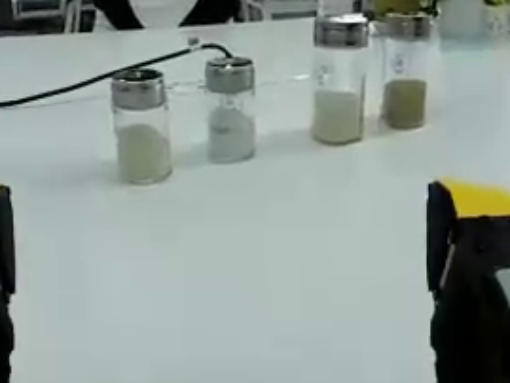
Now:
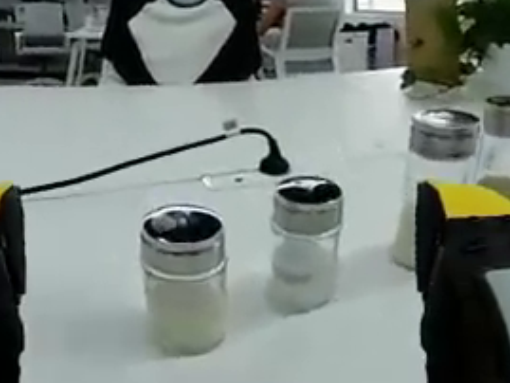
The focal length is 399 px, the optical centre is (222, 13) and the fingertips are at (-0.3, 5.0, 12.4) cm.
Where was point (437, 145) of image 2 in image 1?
[334, 36]
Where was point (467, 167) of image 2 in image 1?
[364, 60]
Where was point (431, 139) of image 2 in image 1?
[329, 32]
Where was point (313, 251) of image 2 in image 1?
[236, 108]
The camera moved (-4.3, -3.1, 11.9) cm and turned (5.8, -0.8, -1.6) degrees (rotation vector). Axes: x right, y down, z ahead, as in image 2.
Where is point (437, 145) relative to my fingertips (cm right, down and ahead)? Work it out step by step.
Match in image 1: (334, 36)
Lens distortion: too large to triangulate
Depth by eye ~ 23.6 cm
Right of the camera ~ 14.8 cm
Down from the camera ~ 9.1 cm
From the fingertips = (right, down, depth) - fingertips = (14.8, 9.1, 23.6) - (-0.3, 5.0, 12.4) = (15.1, 4.1, 11.2) cm
If I closed now, would that point be between the fingertips? no
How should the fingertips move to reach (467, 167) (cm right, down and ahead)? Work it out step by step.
Match in image 1: (364, 60)
Lens distortion: too large to triangulate
Depth by eye ~ 23.4 cm
Right of the camera ~ 17.7 cm
Down from the camera ~ 11.2 cm
From the fingertips = (right, down, depth) - fingertips = (17.7, 11.2, 23.4) - (-0.3, 5.0, 12.4) = (18.0, 6.2, 11.0) cm
If I closed now, would that point be between the fingertips? no
